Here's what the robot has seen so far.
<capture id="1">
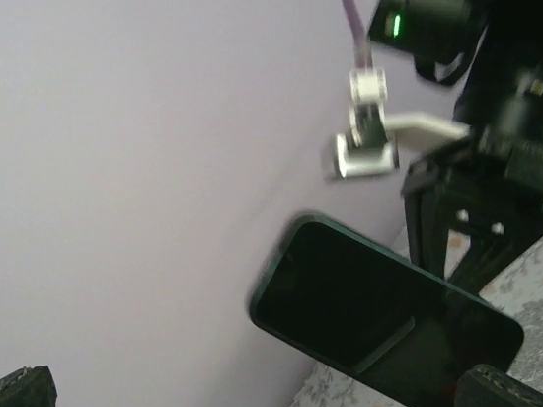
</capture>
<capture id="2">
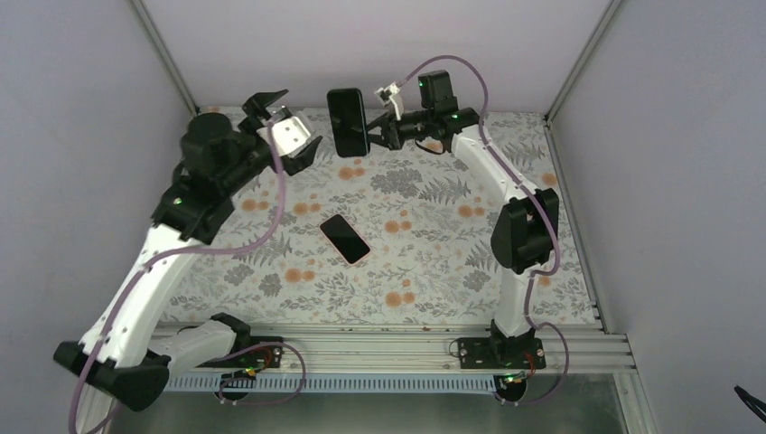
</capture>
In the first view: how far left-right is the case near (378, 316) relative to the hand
Best guess: 2.9 inches to the right.

